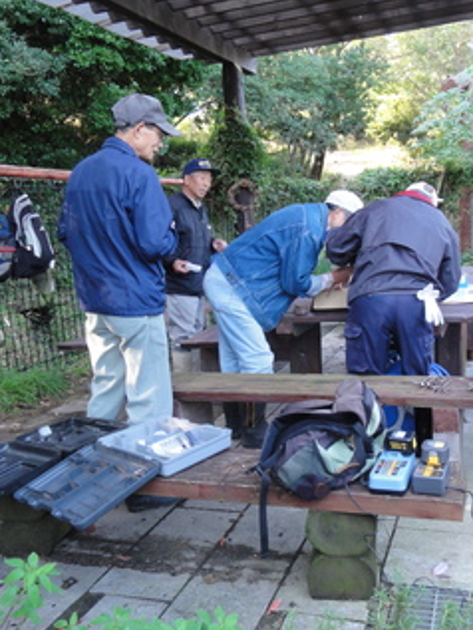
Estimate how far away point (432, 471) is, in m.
2.31
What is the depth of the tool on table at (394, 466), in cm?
239.1
